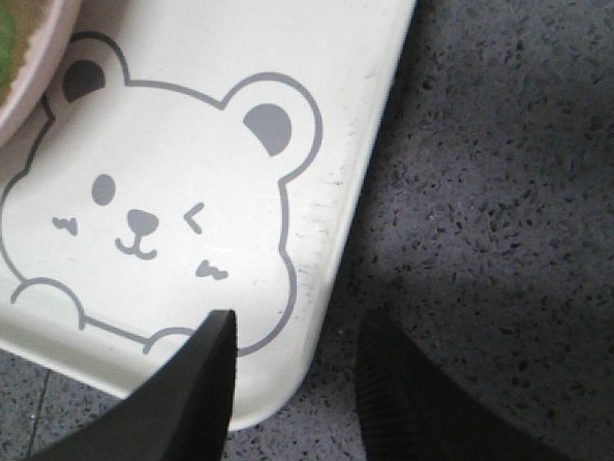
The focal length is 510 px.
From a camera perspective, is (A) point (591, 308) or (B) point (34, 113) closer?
(A) point (591, 308)

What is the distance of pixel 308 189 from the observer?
160 mm

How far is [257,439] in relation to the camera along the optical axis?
6.56 inches

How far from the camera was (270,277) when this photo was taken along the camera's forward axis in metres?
0.16

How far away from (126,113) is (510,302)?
0.14 meters

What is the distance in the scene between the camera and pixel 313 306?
0.16 meters

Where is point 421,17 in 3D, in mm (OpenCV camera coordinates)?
(34, -64, 152)

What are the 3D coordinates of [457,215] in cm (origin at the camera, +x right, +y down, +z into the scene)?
(4.4, -0.4, 15.0)

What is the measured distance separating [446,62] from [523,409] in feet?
0.33

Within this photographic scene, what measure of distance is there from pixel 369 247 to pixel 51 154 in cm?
11.8

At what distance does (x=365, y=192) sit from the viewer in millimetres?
157

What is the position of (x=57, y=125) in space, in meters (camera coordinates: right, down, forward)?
(-0.089, -0.037, 0.181)

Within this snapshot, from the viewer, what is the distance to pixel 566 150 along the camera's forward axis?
14.2 centimetres

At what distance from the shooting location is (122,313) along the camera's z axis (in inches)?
6.97

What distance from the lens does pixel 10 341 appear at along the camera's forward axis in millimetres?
177

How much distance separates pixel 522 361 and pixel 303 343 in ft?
0.20

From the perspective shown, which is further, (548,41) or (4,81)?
(4,81)

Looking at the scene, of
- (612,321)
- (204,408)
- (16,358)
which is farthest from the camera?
(16,358)

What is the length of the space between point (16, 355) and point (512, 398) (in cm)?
17.2

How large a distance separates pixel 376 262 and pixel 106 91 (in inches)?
4.30

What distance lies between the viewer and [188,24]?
168 millimetres

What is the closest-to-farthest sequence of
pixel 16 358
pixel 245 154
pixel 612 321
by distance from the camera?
pixel 612 321
pixel 245 154
pixel 16 358

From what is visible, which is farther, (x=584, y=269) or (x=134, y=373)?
(x=134, y=373)
